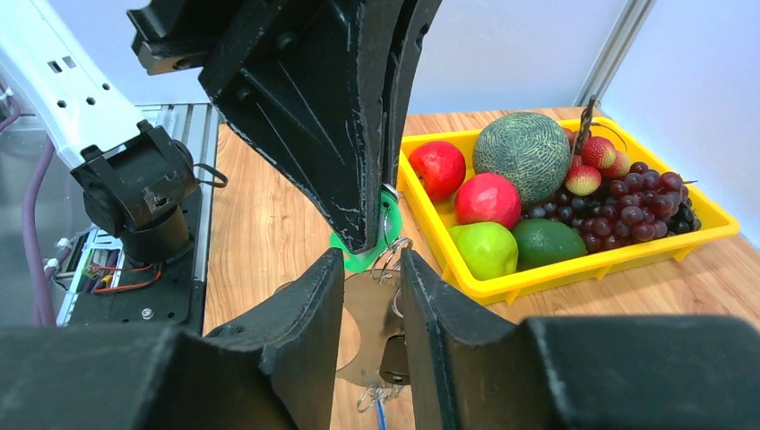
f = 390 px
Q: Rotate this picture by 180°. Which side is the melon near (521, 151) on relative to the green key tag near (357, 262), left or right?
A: left
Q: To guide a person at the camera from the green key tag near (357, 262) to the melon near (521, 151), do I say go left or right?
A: right
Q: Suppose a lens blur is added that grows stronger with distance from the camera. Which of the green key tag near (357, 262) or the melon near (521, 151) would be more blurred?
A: the melon
